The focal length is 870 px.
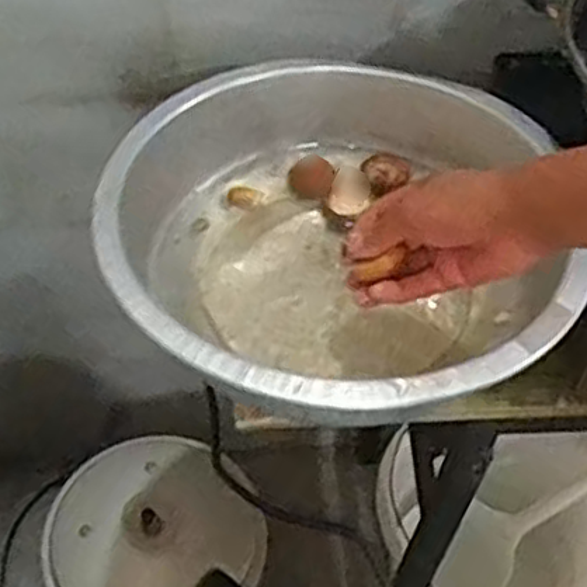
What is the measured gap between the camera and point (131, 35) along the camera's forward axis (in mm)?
865

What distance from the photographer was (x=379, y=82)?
0.819 meters

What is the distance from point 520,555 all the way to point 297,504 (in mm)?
343

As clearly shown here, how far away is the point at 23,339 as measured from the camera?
1.251m

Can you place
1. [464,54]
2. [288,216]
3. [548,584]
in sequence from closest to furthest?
[288,216] < [464,54] < [548,584]

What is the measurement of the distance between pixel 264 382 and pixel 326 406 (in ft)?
0.149

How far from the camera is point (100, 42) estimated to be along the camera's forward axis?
864 millimetres

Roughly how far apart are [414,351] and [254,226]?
0.642ft

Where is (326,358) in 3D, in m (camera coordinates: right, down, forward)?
(0.027, 0.054, 0.726)

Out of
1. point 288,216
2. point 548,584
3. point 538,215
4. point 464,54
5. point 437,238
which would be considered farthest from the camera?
point 548,584

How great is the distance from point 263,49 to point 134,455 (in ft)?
2.160

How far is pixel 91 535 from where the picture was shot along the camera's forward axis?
1208 mm

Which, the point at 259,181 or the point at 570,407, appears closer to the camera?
the point at 570,407

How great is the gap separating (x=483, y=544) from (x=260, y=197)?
76.9 cm

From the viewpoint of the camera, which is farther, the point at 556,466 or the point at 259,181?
the point at 556,466

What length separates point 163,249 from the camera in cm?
78.9

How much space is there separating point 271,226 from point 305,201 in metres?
0.041

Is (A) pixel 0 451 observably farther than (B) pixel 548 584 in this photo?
Yes

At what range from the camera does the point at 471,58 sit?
36.25 inches

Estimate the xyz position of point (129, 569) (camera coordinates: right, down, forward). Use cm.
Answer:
(-22.1, 37.1, 117.9)

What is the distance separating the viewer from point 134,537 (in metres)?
1.191

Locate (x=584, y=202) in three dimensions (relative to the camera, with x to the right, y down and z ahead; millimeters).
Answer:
(168, -53, 509)

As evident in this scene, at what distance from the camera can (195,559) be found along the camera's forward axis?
120.3 centimetres
